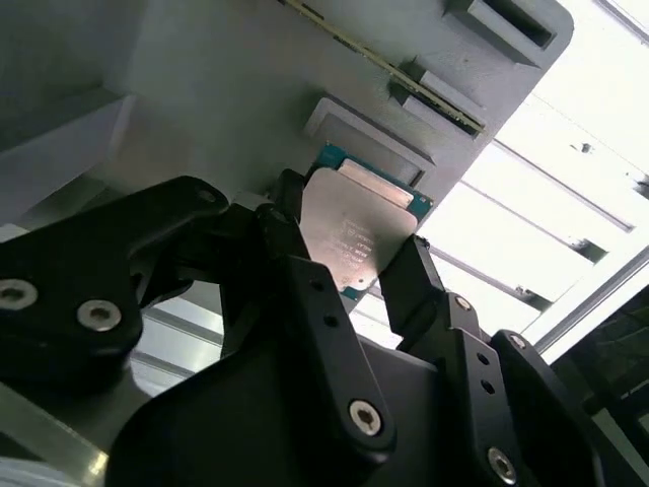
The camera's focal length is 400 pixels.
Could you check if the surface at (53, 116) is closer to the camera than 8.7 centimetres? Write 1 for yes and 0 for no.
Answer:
0
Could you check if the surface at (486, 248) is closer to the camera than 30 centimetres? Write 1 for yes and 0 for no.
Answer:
1
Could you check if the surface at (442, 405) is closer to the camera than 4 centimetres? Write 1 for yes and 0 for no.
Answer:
0
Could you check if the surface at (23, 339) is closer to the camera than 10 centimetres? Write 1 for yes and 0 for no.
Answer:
1
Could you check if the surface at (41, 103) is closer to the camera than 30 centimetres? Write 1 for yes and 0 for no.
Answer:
1
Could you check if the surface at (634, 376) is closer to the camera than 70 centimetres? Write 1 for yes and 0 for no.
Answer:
0
